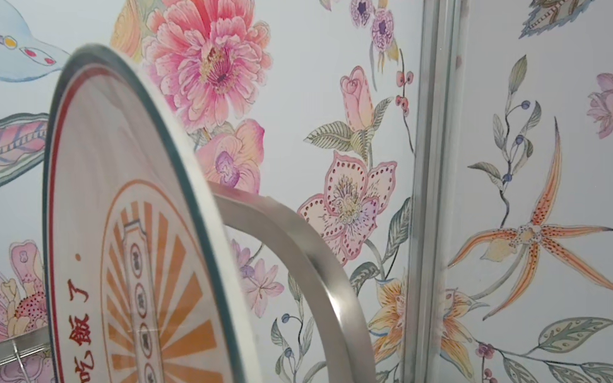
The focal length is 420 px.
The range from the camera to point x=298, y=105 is 0.47m.
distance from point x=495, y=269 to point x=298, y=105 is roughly 0.34m
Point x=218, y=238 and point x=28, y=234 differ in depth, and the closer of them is point x=218, y=238.
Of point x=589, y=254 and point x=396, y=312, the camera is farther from point x=396, y=312.
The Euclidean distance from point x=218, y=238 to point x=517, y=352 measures 0.62m.
